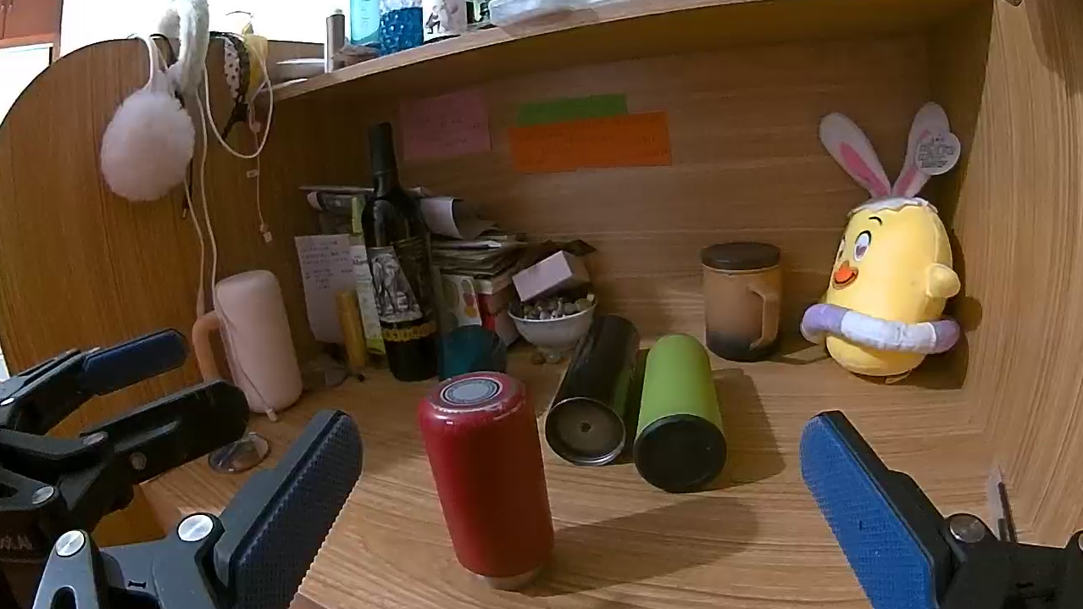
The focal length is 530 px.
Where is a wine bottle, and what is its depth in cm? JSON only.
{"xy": [392, 222], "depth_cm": 55.1}
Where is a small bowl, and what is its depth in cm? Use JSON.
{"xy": [552, 336], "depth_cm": 61.4}
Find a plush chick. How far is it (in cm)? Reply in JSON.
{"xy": [891, 268], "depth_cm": 41.4}
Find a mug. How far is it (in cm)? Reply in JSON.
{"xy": [247, 313], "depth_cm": 47.7}
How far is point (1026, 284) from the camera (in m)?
0.276
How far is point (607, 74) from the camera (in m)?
0.610
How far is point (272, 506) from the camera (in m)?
0.073
